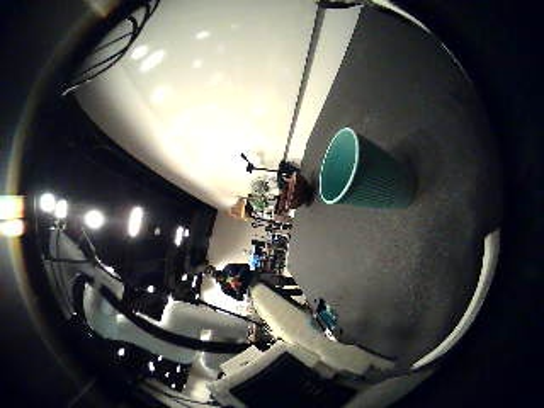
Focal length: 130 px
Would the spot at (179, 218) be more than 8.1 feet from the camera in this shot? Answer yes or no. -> yes
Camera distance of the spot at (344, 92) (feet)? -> 1.1 feet
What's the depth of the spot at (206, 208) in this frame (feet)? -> 18.8 feet
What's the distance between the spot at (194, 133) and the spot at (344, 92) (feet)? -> 4.1 feet
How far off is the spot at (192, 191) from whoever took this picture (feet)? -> 10.2 feet
